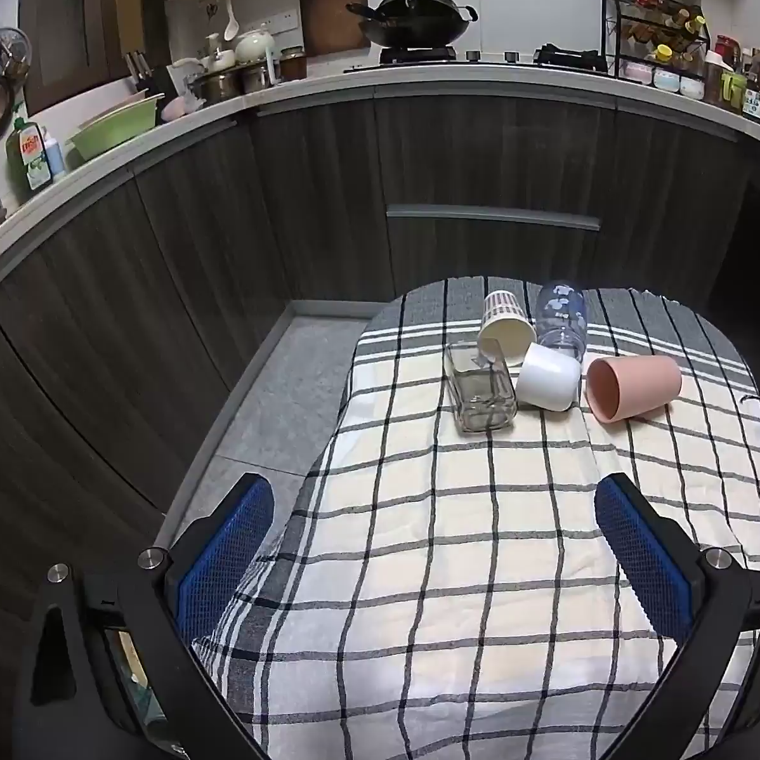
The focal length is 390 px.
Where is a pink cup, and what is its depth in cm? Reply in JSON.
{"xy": [623, 386], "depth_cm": 38.2}
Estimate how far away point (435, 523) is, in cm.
35.2
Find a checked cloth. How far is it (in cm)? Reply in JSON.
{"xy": [443, 601], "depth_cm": 29.6}
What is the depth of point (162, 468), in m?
0.734
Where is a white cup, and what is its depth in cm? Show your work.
Position in the image: (549, 374)
Edge pixels: (539, 406), (558, 350)
Span in pixels = sqrt((558 - 539)^2 + (406 - 350)^2) = 59 px
Real span: about 6.6 cm
Distance from the camera = focal length * real span / span in pixels = 390 * 6.6 / 59 = 43.6 cm
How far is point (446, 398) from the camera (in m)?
0.467
